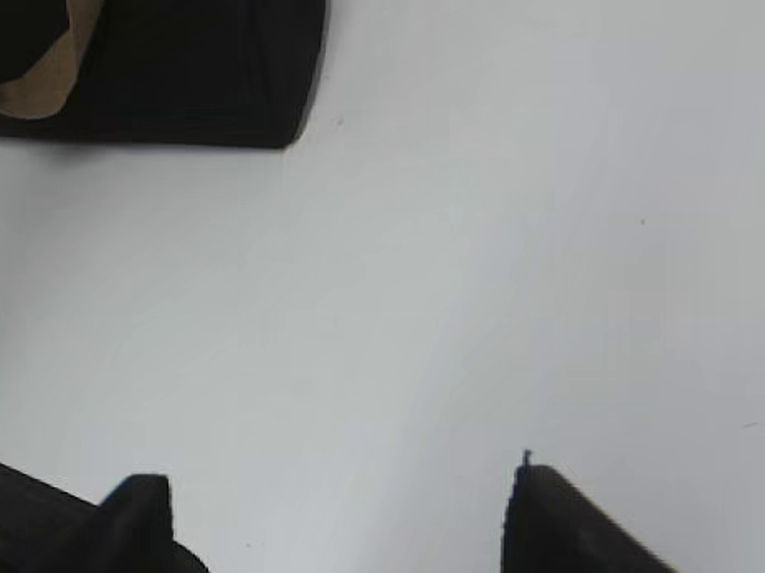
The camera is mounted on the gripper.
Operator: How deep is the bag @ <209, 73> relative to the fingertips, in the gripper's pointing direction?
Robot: 0.314 meters
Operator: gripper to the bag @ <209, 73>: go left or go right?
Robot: left
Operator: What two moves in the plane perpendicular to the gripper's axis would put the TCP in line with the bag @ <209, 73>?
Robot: left by 0.056 meters / up by 0.040 meters
